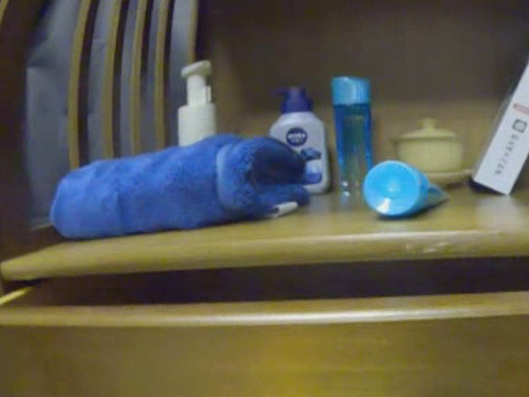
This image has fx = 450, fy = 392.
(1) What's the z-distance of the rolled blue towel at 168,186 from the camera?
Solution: 28.3 cm
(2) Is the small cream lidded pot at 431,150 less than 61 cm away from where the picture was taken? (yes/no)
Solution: Yes
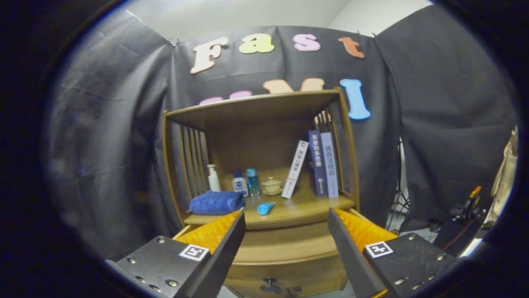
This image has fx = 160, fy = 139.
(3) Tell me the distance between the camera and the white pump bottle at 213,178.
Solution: 65.5 cm
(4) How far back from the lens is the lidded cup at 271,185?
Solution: 63.7 cm
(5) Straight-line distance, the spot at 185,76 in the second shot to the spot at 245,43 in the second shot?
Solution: 55.0 cm
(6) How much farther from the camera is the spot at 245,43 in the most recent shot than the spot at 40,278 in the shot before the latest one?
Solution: 75.1 cm
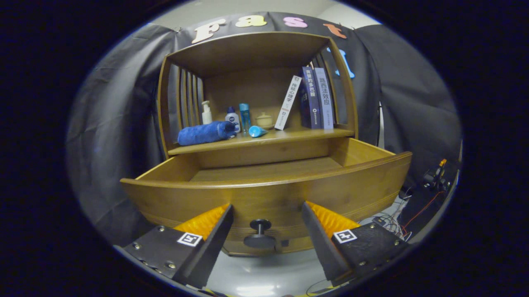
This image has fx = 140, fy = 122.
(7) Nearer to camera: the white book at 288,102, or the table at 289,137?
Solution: The table
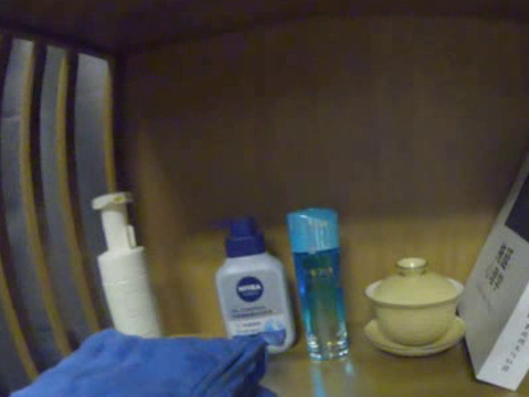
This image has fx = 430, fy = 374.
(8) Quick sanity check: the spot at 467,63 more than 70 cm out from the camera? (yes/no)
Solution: No
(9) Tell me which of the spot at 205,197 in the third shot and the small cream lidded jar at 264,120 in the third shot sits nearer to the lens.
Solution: The spot at 205,197 in the third shot
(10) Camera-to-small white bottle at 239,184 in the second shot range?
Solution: 68.0 cm
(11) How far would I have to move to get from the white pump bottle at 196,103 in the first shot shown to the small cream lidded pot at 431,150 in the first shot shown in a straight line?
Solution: 25.5 cm
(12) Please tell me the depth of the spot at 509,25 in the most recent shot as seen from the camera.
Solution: 37.9 cm
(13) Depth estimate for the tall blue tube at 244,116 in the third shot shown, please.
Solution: 55.0 cm
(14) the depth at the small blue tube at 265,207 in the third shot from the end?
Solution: 44.7 cm
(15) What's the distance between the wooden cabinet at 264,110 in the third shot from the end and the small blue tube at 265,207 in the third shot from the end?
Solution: 37.1 cm
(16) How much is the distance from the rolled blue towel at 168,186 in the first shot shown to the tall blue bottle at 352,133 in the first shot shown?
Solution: 23.9 cm
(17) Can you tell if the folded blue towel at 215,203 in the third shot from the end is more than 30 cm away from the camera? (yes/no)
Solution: Yes
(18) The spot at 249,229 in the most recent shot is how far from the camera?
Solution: 37.3 cm
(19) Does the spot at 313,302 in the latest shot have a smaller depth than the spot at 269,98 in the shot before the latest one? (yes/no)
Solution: Yes
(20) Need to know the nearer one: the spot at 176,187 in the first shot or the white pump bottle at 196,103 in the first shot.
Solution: The spot at 176,187 in the first shot
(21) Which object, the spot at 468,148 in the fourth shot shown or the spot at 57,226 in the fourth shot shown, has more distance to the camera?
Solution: The spot at 468,148 in the fourth shot shown
